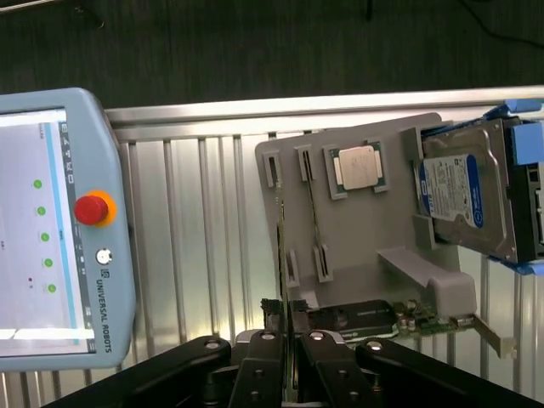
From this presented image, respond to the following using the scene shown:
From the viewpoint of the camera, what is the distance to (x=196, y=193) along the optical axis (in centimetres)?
38.1

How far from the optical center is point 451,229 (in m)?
0.301

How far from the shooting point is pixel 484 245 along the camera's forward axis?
0.837 feet

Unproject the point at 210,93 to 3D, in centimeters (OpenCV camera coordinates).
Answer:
(-21.8, -41.1, 119.4)

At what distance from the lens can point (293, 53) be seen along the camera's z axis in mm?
1185

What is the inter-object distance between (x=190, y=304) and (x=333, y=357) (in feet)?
1.070

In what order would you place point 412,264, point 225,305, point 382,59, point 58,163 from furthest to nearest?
point 382,59, point 225,305, point 58,163, point 412,264

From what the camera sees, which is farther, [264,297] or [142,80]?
[142,80]

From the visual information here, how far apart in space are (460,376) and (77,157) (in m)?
0.367

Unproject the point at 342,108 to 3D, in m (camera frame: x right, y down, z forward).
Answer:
(0.079, -0.110, 0.371)

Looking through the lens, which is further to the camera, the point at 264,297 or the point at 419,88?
the point at 419,88

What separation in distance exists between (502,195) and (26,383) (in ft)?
1.741

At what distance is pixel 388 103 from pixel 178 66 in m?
1.021

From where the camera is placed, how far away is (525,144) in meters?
0.215

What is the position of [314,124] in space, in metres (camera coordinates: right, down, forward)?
(0.049, -0.093, 0.372)

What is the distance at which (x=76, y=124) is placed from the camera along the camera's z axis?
1.104 feet

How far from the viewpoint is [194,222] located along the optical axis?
38.4 cm

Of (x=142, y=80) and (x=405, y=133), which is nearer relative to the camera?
(x=405, y=133)

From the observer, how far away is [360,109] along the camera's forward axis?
1.222ft

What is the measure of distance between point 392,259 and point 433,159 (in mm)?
107

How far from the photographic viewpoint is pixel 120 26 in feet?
3.899

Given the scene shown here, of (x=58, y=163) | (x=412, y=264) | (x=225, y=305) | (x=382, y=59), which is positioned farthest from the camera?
(x=382, y=59)
